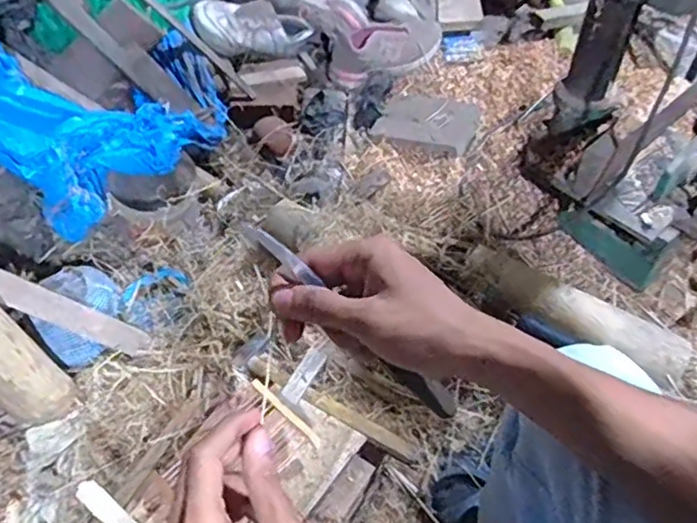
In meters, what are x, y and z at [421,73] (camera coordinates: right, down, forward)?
(0.142, -0.364, 1.196)

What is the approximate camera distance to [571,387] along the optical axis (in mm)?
338

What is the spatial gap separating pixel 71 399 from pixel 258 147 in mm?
536

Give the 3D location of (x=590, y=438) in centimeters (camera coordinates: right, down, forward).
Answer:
(14.0, 10.2, 34.8)

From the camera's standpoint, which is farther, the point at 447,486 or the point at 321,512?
the point at 447,486

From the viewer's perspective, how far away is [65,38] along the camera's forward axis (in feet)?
3.330

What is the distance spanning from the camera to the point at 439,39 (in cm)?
120.5

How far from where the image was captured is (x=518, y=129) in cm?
105.8

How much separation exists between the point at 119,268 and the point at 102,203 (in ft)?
0.394

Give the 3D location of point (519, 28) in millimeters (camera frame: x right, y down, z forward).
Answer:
(355, -482, 1275)

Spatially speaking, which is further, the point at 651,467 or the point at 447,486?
the point at 447,486

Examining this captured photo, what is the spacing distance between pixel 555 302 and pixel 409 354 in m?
0.546

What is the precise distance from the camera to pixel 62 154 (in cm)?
88.5

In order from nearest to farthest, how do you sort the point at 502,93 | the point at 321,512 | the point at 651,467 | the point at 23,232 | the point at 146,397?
the point at 651,467, the point at 321,512, the point at 146,397, the point at 23,232, the point at 502,93

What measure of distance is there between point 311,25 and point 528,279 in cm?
70.5

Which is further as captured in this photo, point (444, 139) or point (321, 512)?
point (444, 139)

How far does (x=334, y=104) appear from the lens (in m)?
1.170

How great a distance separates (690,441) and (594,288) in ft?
1.985

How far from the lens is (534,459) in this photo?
0.419m

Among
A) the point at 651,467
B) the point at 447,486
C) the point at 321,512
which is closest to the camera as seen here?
the point at 651,467

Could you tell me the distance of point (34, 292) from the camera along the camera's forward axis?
83.3 centimetres

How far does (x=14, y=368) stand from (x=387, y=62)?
32.43 inches

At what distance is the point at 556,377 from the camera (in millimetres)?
336
